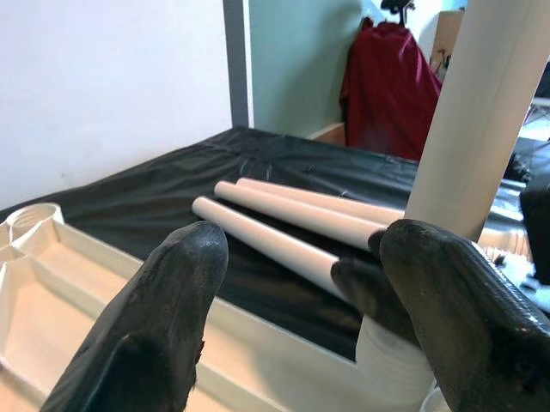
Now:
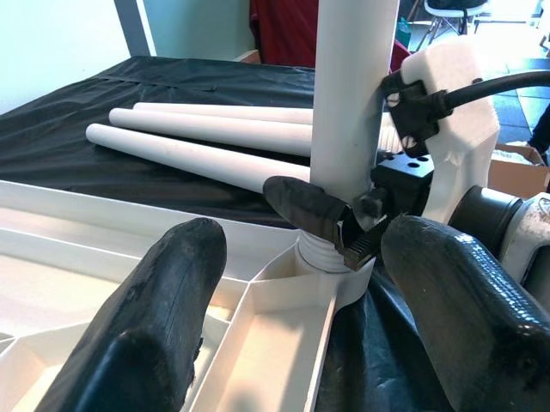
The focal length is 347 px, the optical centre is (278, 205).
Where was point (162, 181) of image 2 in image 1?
[259, 268]
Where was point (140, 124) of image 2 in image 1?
[241, 203]
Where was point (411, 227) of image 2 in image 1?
on the gripper
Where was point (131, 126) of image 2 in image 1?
[232, 203]
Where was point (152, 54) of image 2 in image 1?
[251, 124]
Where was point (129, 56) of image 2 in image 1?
[231, 125]
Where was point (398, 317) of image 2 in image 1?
out of view
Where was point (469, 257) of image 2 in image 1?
on the gripper
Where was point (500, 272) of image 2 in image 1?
on the gripper
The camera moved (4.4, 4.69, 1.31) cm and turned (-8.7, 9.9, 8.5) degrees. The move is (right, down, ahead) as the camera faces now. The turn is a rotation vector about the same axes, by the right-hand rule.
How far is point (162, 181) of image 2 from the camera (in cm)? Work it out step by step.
Match in image 1: (259, 268)
Lens distortion: small
Without the rotation = (259, 268) rotated by (8.7, -9.9, -8.5) degrees = (204, 222)
Parallax in x = 204 - 162 = 42 px
Pixels from centre = 204 - 278 = -74 px
Depth = (focal length * move right - pixels from centre * move ahead) / parallax = (347 * 4.4 - (-74) * 1.31) / 42 = (1526.8 - (-96.94)) / 42 = 1623.74 / 42 = 38.7 cm
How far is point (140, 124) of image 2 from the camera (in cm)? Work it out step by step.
Match in image 1: (241, 203)
Lens distortion: small
Without the rotation = (241, 203) rotated by (8.7, -9.9, -8.5) degrees = (174, 159)
Parallax in y = 159 - 124 = 35 px
Pixels from centre = 159 - 205 = -46 px
Depth = (focal length * move down - pixels from centre * move ahead) / parallax = (347 * 4.69 - (-46) * 1.31) / 35 = (1627.43 - (-60.26)) / 35 = 1687.69 / 35 = 48.2 cm
